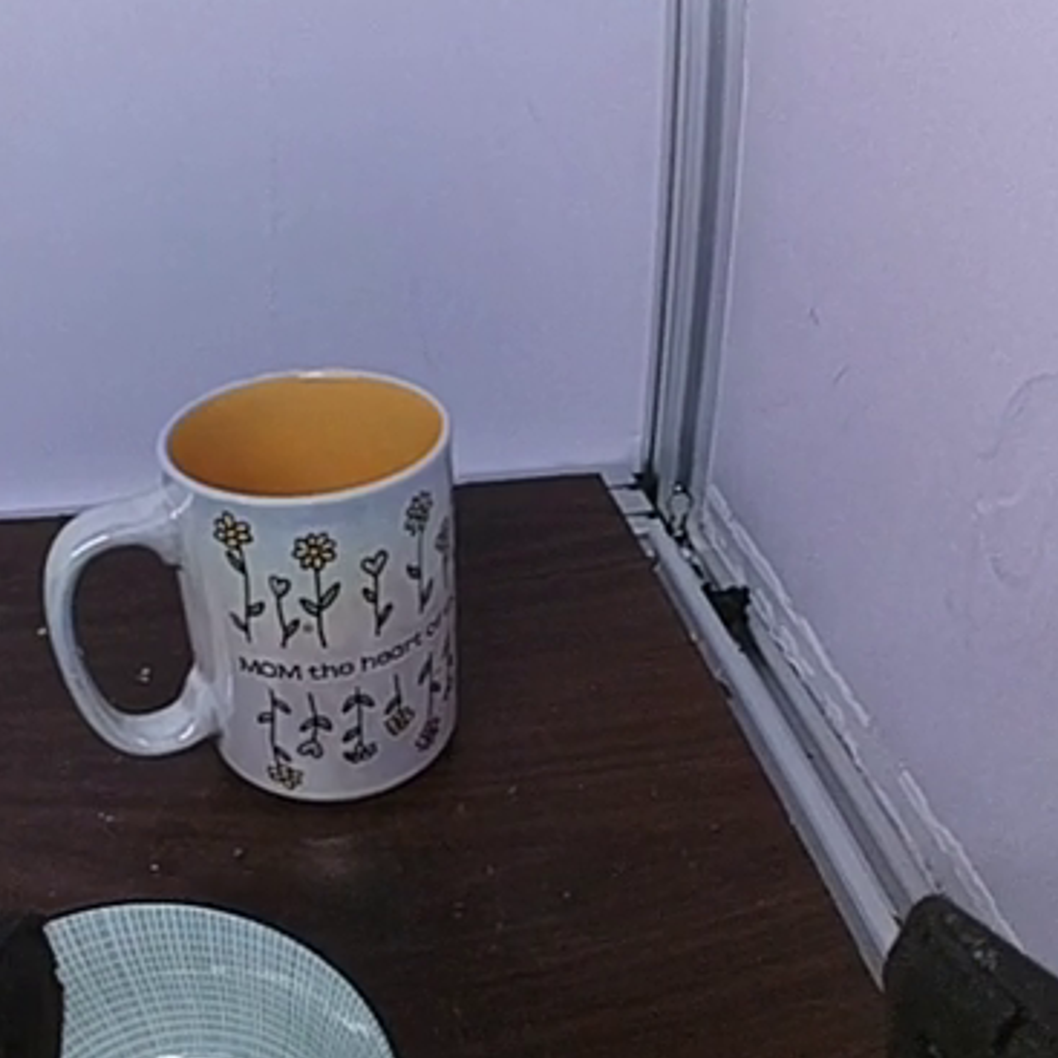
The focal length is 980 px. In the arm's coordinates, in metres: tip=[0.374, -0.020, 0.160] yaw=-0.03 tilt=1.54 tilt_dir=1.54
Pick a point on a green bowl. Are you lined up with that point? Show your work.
Green bowl: pixel (211, 1033)
Spot straight below the gripper: below the picture
Offset right in the picture ~ -0.061 m
Offset up in the picture ~ 0.058 m
Picture right, in the arm's axes = (cos(yaw), sin(yaw)) = (cos(-0.03), sin(-0.03)) = (1.000, -0.030)
Picture up, in the arm's axes = (-sin(yaw), cos(yaw)) = (0.030, 1.000)
Move = offset right * picture right + offset up * picture up = -0.061 * (1.000, -0.030) + 0.058 * (0.030, 1.000) = (-0.059, 0.060) m
Target = tip + move = (0.374, -0.020) + (-0.059, 0.060) = (0.315, 0.040) m
Distance to move = sqrt((-0.059)**2 + 0.060**2) = 0.084 m
Lined up (within 0.02 m)? 0.084 >= 0.02, so no
